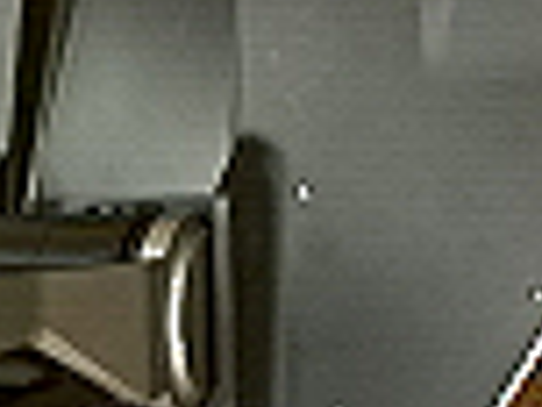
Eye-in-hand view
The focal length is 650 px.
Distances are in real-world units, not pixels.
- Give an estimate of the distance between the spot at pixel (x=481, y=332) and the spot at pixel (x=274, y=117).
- They're about 18.3 centimetres apart.
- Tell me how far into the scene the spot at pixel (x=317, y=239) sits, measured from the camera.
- About 41.3 centimetres.
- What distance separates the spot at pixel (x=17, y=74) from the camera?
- That's 50.3 centimetres.
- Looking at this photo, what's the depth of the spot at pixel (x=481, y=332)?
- The depth is 39.1 centimetres.
